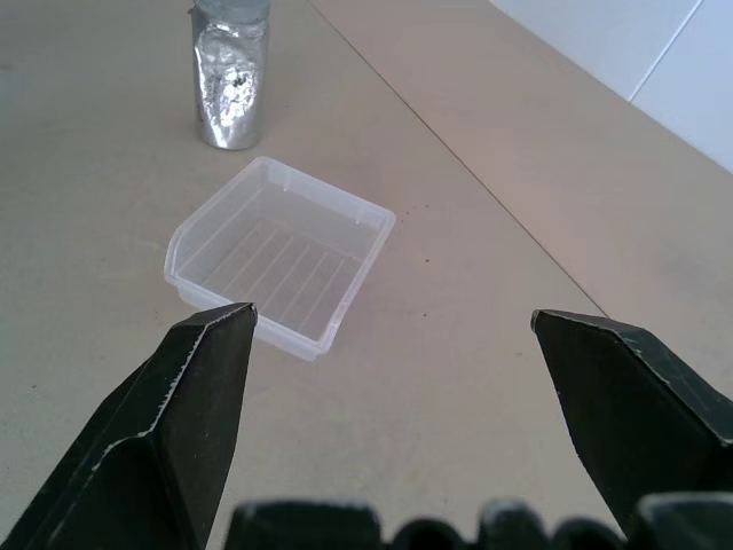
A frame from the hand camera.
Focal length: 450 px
The distance from the camera to the jar at (231, 73) is 32.2 cm.
In camera coordinates, the point at (467, 485) has a depth of 23.5 cm.
Looking through the camera, the box at (281, 254) is about 31.2 cm away.
From the viewpoint of this photo, the point at (210, 513) is 7.3 cm away.
The difference in camera distance, the point at (498, 209) minus the point at (495, 433), is 15.1 cm.
Relative to the camera, the point at (215, 389) sits at a depth of 7.8 cm.
